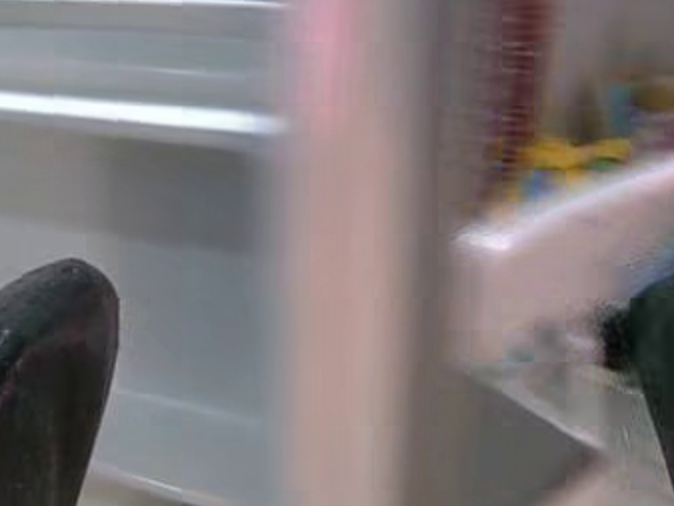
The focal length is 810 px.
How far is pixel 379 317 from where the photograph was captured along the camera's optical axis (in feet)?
1.24

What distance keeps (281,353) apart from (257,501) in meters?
0.10

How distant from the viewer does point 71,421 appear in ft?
0.27

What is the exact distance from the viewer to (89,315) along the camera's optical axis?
8.9cm

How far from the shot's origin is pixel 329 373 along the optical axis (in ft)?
1.26

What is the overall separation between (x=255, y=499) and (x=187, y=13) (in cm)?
25.1

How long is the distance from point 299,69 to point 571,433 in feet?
2.21

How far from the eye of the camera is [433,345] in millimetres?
432

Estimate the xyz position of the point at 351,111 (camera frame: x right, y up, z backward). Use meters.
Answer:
(0.005, 0.060, -0.338)

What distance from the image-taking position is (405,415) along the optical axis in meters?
0.42

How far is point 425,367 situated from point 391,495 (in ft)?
0.24

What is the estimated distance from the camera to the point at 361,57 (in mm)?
333

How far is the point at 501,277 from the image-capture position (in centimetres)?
53.4

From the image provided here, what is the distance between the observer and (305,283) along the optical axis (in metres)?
0.36

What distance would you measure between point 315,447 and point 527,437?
1.744 feet

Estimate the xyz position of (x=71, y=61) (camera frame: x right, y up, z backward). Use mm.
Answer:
(-129, 93, -382)

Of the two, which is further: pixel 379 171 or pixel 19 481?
pixel 379 171

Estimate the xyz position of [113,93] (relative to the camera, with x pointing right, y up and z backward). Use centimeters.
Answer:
(-10.6, 7.6, -37.5)

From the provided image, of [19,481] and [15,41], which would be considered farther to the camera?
[15,41]
